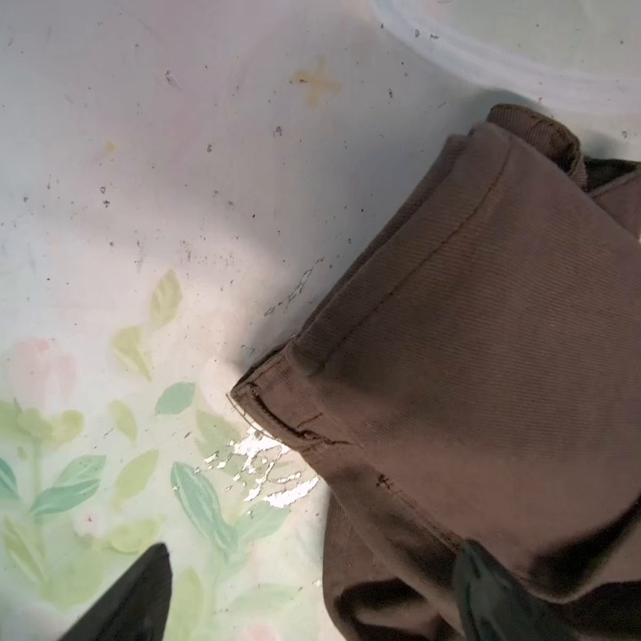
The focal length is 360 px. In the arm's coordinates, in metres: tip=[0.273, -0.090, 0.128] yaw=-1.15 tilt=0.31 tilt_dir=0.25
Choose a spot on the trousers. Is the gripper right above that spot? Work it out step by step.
Trousers: at (505, 361)
Going straight down, the gripper lands at: (297, 419)
Error right in the image: about 0.084 m
Error up in the image: about 0.037 m
Image right, in the arm's axes = (cos(yaw), sin(yaw)) = (cos(-1.15), sin(-1.15)) = (0.408, -0.913)
Image up, in the arm's axes = (-sin(yaw), cos(yaw)) = (0.913, 0.408)
Move = error right * image right + error up * image up = 0.084 * (0.408, -0.913) + 0.037 * (0.913, 0.408) = (0.068, -0.062) m
Goal = tip + move = (0.273, -0.090) + (0.068, -0.062) = (0.341, -0.152) m
Length of the move = sqrt(0.068^2 + (-0.062)^2) = 0.092 m
Lined up (within 0.02 m)? 0.092 >= 0.02, so no
